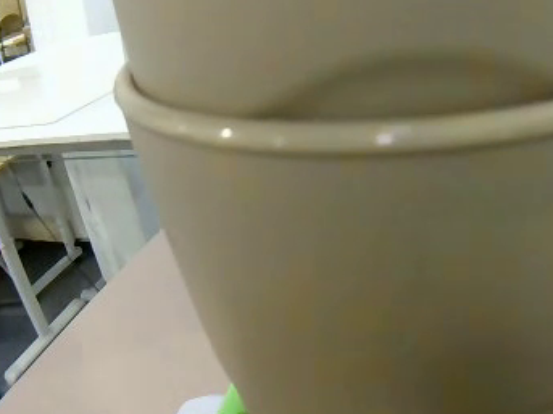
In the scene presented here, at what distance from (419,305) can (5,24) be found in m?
2.728

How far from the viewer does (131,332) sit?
0.497 metres

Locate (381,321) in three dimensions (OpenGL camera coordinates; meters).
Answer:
(0.012, -0.013, -0.067)

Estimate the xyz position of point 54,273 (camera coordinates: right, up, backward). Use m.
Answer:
(-1.033, -0.313, -2.577)

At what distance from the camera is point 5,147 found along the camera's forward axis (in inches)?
51.25

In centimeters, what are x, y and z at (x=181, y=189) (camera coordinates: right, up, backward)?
(-1.1, 0.2, -6.8)

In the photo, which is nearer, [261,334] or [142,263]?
[261,334]

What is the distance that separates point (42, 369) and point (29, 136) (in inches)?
36.98

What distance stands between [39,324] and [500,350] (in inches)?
87.05

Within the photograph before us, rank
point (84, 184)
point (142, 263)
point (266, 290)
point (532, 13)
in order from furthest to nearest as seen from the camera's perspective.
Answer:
point (84, 184), point (142, 263), point (266, 290), point (532, 13)

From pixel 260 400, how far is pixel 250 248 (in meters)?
0.034

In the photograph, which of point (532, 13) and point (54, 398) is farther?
point (54, 398)

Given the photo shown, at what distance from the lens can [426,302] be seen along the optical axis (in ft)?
0.210

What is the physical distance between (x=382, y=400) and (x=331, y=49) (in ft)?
0.156

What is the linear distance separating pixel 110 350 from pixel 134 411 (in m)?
0.086

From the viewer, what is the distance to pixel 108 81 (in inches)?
59.30

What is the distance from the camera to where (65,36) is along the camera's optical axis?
1934mm

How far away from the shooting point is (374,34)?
51mm

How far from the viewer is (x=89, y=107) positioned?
4.637ft

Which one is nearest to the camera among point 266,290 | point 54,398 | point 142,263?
point 266,290

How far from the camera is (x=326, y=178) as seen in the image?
0.187ft

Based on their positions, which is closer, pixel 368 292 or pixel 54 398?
pixel 368 292

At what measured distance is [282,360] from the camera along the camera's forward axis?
7.7 cm
